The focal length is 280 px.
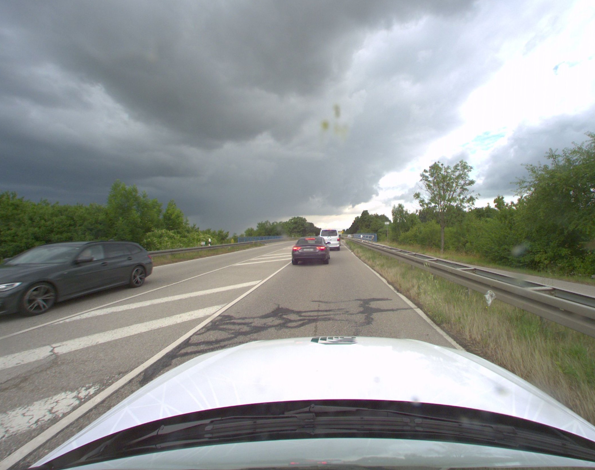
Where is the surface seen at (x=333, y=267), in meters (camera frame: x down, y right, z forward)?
(1.43, 1.70, 12.34)

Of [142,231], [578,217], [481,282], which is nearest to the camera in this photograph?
[481,282]

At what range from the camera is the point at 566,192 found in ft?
25.1

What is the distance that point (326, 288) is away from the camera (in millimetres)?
7478

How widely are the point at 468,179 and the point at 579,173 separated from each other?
1026 centimetres

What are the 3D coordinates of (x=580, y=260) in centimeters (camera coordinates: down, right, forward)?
(88, 965, 829)

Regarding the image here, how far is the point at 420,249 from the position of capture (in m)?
21.6

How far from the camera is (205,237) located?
1091 inches

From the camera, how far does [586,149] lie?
24.3ft

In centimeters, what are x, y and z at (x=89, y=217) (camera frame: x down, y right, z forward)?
(-104, -1247, 1842)

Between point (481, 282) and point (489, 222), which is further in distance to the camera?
point (489, 222)

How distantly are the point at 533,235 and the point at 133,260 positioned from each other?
45.9ft

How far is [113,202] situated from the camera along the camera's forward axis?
18786mm

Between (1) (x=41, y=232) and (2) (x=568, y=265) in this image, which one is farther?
(1) (x=41, y=232)

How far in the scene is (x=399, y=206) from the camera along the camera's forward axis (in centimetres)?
3209

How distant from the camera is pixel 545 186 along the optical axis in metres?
7.39

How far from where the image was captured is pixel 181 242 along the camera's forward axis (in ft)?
87.3

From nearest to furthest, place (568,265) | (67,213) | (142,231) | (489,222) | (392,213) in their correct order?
(568,265), (489,222), (67,213), (142,231), (392,213)

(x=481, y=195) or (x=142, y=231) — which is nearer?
(x=481, y=195)

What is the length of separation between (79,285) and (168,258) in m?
3.61

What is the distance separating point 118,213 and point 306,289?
16735mm

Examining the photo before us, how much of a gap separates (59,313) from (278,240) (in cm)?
4548

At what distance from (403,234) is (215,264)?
771 inches
